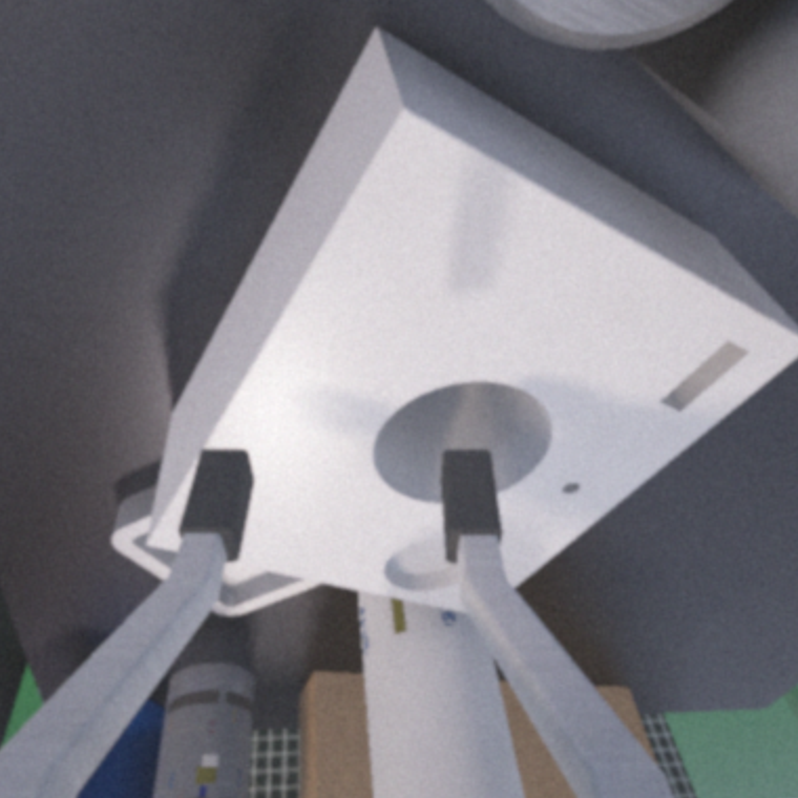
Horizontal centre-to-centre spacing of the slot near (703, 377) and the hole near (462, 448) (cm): 7
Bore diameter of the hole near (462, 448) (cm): 5
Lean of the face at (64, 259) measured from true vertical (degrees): 90
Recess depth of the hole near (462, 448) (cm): 5
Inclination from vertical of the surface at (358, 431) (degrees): 90
